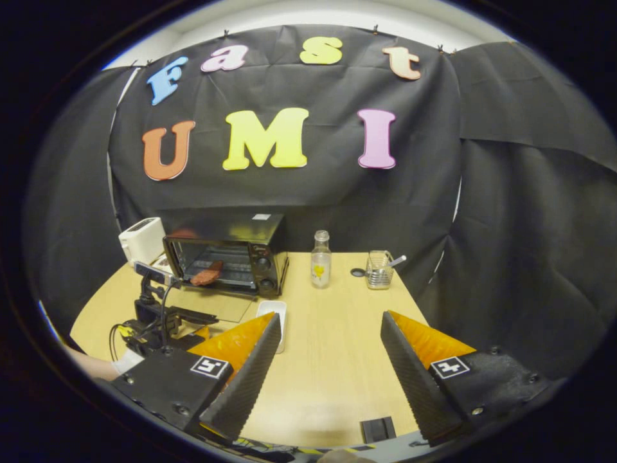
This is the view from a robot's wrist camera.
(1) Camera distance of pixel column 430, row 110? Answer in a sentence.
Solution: Pixel column 430, row 110 lies at roughly 63.0 cm from the camera.
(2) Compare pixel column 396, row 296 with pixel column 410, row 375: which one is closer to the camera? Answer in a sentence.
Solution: Measured from the camera, the closer of pixel column 396, row 296 and pixel column 410, row 375 is pixel column 410, row 375.
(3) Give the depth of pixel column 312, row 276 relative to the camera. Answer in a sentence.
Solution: Looking through the camera, pixel column 312, row 276 is about 57.4 cm away.
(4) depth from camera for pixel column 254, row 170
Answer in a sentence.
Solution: Looking through the camera, pixel column 254, row 170 is about 76.9 cm away.
